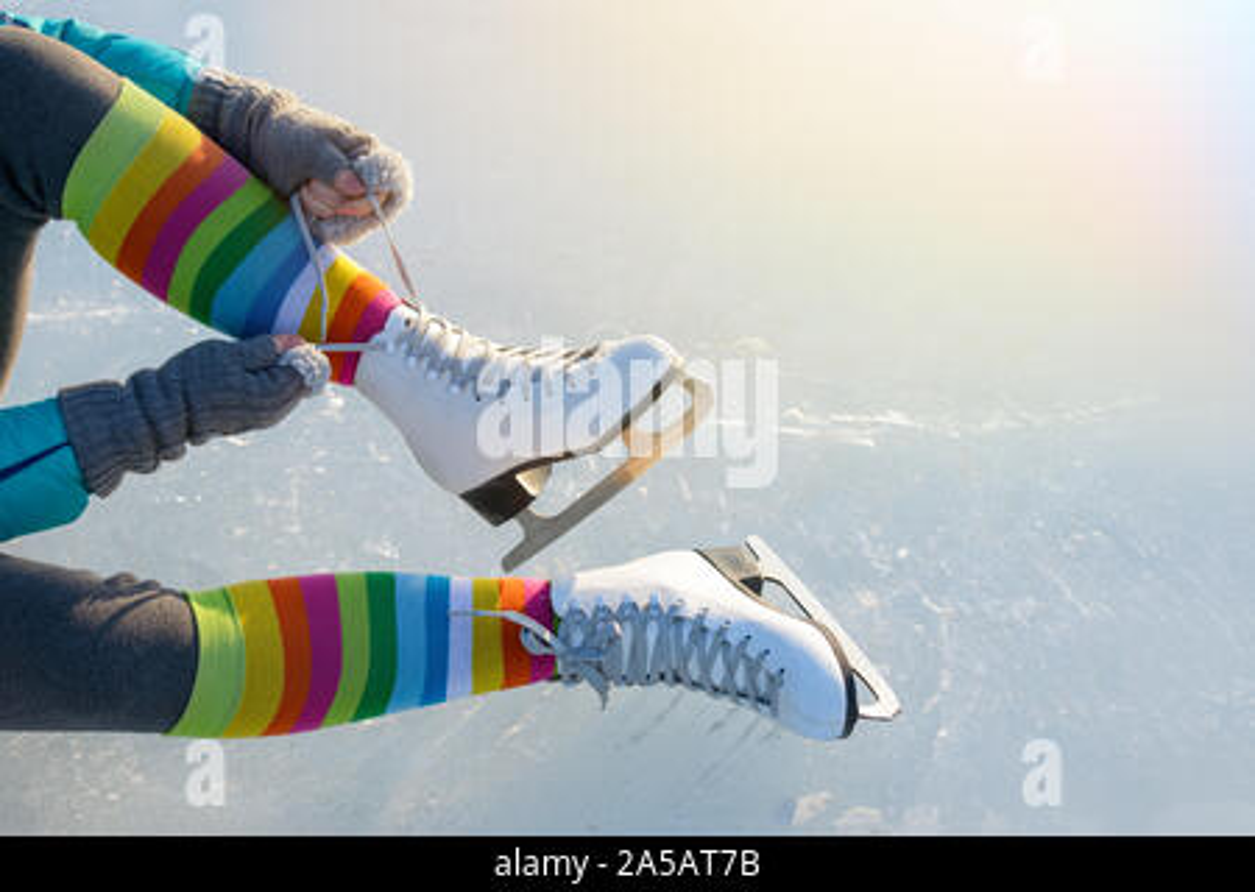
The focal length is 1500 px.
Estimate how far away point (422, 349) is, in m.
1.369
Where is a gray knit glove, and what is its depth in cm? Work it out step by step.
Position in the image: (179, 408)
Opposite edges: (71, 444), (310, 349)
Span in pixels = √((310 - 71)² + (444 - 349)²) = 257 px
True span ≈ 21.0 cm
Distance from the camera = focal length × true span / span in pixels = 1500 × 21.0 / 257 = 122.6 cm
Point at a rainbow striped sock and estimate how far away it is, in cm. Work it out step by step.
Position in the image: (352, 648)
Opposite edges: (196, 673), (550, 623)
Span in pixels = √((550 - 196)² + (673 - 623)²) = 358 px
True span ≈ 30.2 cm
Distance from the camera = focal length × true span / span in pixels = 1500 × 30.2 / 358 = 126.5 cm
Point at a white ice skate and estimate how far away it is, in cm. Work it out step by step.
Position in the image: (517, 411)
Opposite edges: (327, 349), (667, 450)
Span in pixels = √((667 - 327)² + (450 - 349)²) = 355 px
True span ≈ 32.3 cm
Distance from the camera = focal length × true span / span in pixels = 1500 × 32.3 / 355 = 136.5 cm
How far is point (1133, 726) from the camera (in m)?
1.655
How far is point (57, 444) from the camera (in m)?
1.198
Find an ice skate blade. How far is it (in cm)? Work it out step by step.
Position in the image: (620, 475)
Opposite edges: (506, 570), (709, 386)
Span in pixels = √((709 - 506)² + (570 - 386)²) = 274 px
True span ≈ 26.9 cm
Distance from the camera = focal length × true span / span in pixels = 1500 × 26.9 / 274 = 147.3 cm
